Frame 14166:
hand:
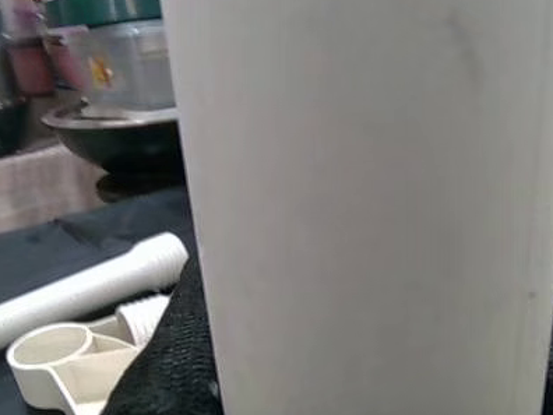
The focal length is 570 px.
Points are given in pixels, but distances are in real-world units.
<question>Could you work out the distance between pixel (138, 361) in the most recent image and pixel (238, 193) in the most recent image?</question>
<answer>26 millimeters</answer>
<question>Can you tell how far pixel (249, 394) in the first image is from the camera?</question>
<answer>56 millimeters</answer>
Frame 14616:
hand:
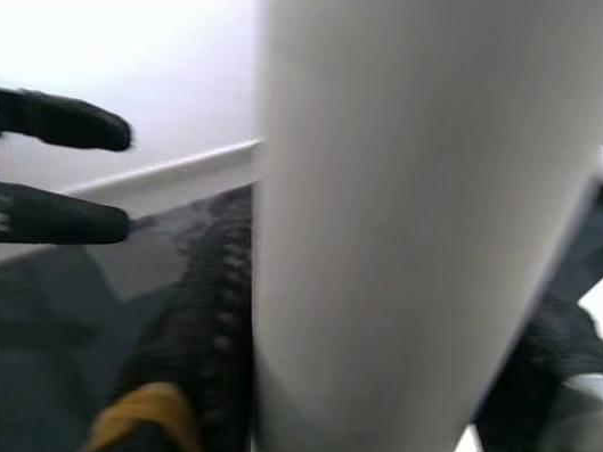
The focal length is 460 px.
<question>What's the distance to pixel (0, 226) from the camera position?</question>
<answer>169 millimeters</answer>
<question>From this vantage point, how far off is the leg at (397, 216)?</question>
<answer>50 millimeters</answer>
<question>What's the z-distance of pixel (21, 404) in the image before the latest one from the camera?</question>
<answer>369 millimeters</answer>
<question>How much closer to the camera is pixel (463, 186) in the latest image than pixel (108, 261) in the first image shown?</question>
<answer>422 millimeters</answer>
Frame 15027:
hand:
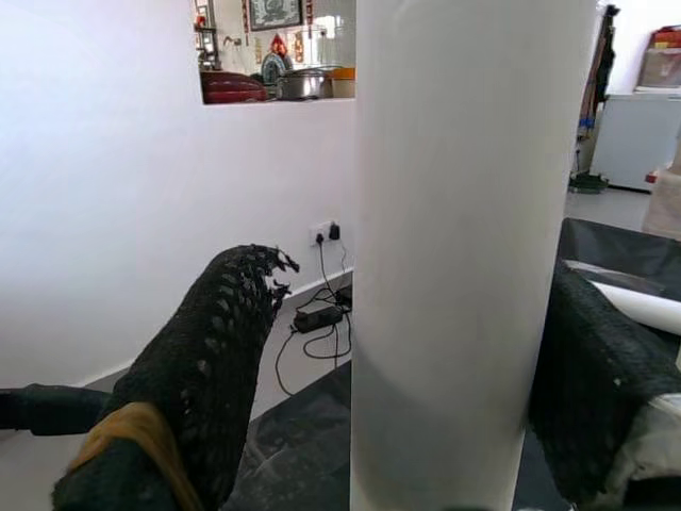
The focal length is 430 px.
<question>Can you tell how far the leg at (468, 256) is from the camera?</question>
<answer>62 millimeters</answer>
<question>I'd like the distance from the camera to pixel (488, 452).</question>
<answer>73 millimeters</answer>
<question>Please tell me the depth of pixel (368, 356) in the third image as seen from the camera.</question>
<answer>75 millimeters</answer>
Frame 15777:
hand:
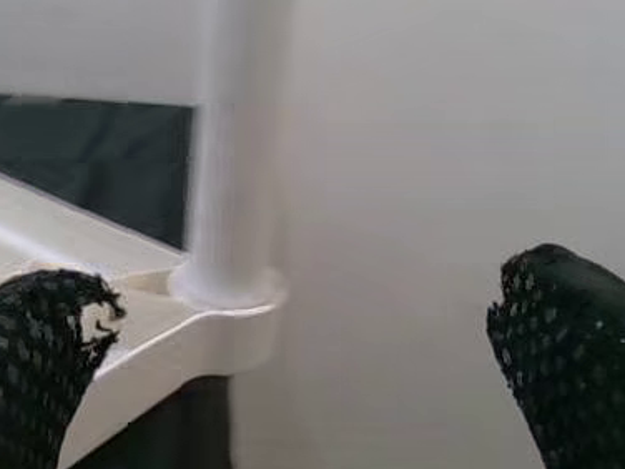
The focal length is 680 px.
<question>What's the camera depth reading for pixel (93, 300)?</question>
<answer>89 millimeters</answer>
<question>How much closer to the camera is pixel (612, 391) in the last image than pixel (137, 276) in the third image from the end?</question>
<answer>223 millimeters</answer>
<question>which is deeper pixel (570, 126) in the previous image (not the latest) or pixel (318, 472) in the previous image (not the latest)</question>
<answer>pixel (318, 472) in the previous image (not the latest)</answer>
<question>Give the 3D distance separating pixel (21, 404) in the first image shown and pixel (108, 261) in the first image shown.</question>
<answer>134 millimeters</answer>
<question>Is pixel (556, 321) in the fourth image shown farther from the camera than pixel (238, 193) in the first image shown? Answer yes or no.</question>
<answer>yes</answer>
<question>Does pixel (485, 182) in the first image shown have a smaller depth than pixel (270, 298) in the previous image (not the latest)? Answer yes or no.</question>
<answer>yes</answer>
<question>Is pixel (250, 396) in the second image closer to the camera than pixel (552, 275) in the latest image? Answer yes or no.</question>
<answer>yes</answer>
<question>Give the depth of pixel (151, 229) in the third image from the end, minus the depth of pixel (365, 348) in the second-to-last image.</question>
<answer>264 millimeters</answer>
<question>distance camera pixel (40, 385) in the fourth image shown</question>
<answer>74 millimeters</answer>
